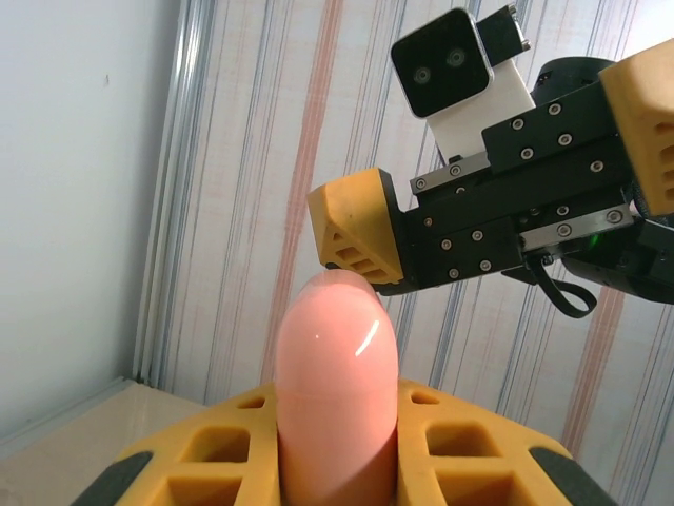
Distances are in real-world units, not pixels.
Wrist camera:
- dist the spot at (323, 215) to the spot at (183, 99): 705mm.
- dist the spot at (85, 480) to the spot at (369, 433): 616mm.
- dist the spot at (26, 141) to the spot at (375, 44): 545mm.
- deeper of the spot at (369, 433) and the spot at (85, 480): The spot at (85, 480).
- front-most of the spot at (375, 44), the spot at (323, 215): The spot at (323, 215).
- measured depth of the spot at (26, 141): 557mm.
